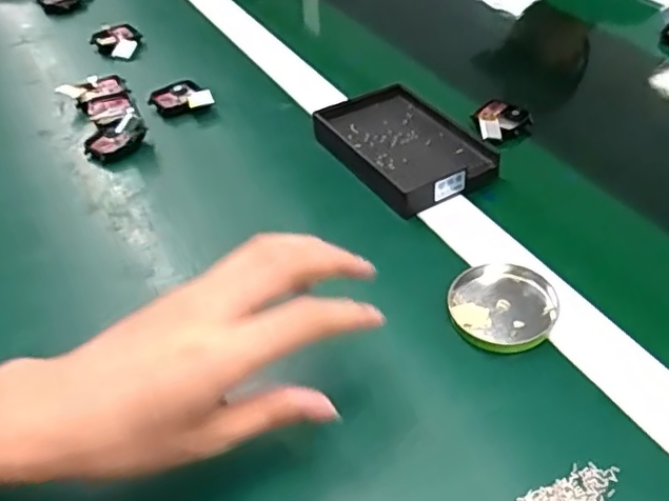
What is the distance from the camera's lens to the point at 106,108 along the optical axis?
1.925 ft

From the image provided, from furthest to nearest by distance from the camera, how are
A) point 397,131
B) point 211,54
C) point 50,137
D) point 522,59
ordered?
point 522,59, point 211,54, point 50,137, point 397,131

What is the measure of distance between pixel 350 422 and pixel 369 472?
0.102 ft

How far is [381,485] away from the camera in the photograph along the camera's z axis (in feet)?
1.04

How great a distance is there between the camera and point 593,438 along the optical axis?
1.038ft

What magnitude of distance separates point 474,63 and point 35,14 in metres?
0.94

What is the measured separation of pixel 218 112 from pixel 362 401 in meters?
0.34

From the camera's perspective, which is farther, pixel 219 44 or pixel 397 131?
pixel 219 44

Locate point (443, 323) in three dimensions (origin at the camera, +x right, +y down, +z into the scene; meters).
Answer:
(0.067, 0.045, 0.382)

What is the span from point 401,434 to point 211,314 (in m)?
0.12

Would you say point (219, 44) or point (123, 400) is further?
point (219, 44)

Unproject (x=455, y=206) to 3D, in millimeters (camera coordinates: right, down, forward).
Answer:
(91, -33, 470)

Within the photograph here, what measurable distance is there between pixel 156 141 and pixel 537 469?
1.378ft

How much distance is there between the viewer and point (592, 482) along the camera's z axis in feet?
0.98

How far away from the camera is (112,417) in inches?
10.71

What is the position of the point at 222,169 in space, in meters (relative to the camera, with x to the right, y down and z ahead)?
(-0.090, -0.066, 0.542)

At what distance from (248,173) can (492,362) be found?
0.883 feet

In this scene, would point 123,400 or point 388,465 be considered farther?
point 388,465

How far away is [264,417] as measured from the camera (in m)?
0.29

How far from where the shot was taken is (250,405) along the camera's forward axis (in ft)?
0.96

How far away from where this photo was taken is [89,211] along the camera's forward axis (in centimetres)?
50.1

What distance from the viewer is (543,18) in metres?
1.32

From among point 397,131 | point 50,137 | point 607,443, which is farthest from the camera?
point 50,137
